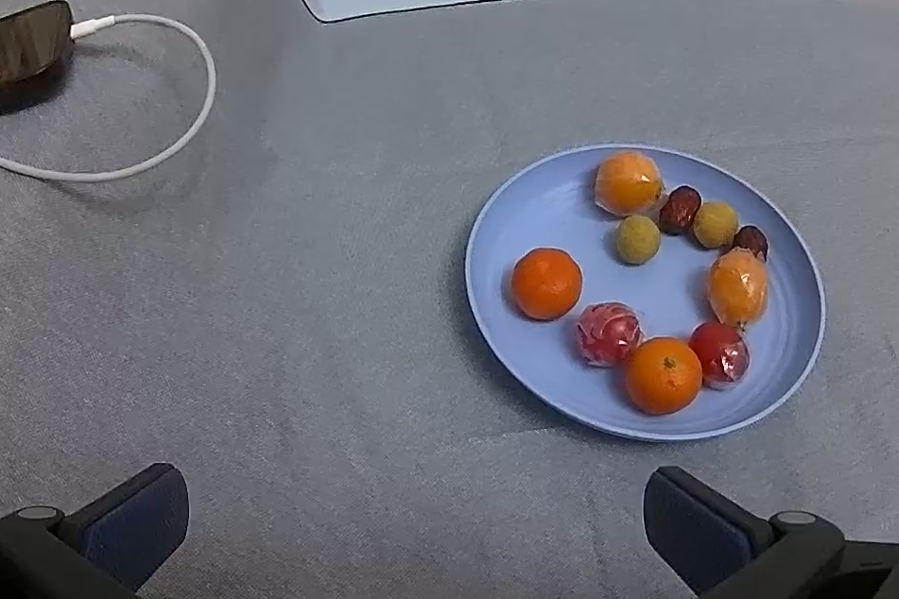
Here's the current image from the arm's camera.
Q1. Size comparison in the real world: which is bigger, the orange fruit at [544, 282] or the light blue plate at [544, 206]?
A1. The light blue plate

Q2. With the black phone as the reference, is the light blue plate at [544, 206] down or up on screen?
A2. Down

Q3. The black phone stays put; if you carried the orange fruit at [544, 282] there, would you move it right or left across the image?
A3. Left

